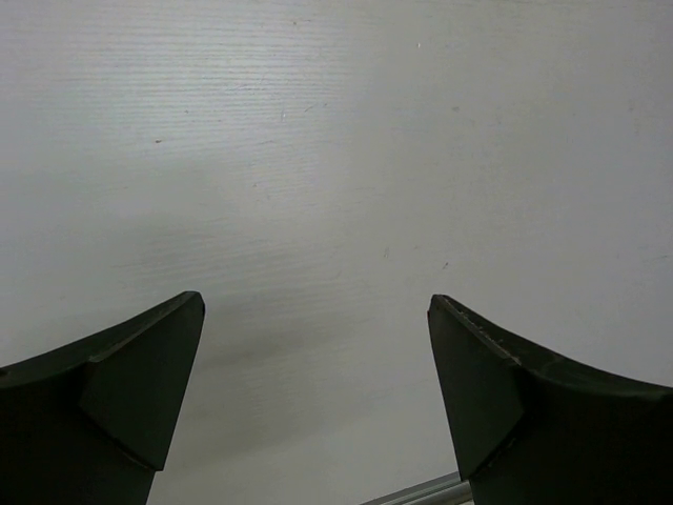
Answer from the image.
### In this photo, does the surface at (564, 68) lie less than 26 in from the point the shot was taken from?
yes

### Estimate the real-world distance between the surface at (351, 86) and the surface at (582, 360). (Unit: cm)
Around 32.5 cm, point to point.

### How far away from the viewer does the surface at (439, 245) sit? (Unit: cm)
Its depth is about 32.0 cm.

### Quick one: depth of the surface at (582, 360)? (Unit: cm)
Somewhere near 38.5 cm.

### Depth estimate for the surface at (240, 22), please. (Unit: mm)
Maybe 255 mm.

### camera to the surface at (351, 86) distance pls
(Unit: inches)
11.1 in.

